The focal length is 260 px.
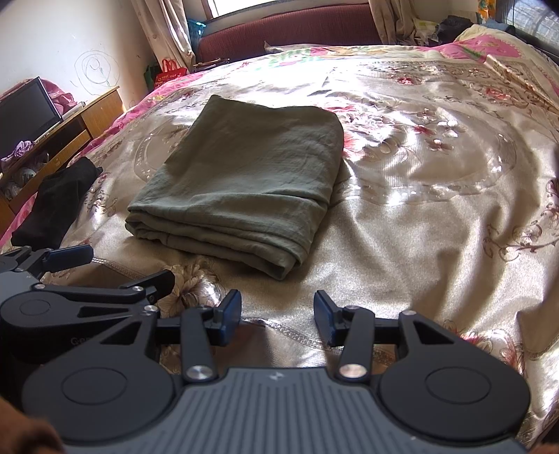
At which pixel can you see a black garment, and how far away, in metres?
(55, 206), 0.374 metres

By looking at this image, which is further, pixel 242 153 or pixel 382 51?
pixel 382 51

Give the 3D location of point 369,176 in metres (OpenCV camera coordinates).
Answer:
(0.099, -0.063, 0.262)

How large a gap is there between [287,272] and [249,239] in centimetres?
3.6

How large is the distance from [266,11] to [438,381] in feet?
8.39

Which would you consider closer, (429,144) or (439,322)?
(439,322)

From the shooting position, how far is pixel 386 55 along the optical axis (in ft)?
2.31

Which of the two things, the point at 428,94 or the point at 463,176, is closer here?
the point at 463,176

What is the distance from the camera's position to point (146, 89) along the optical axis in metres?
2.04

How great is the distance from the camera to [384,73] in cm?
55.8

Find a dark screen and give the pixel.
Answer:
(24, 116)

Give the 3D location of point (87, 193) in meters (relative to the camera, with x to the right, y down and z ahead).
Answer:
(-0.378, -0.084, 0.414)

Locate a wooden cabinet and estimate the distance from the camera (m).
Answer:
(70,135), 1.047 m

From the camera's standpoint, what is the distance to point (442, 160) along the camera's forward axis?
0.859 ft

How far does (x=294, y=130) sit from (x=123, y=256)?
0.23 meters

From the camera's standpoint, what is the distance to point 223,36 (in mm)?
1749

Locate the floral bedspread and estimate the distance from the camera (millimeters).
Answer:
(420, 216), 213 millimeters

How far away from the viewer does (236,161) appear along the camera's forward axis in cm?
27.5

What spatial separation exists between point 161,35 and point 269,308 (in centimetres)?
260.8

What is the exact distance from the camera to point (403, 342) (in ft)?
0.23

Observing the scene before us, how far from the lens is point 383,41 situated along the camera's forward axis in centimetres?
149.8
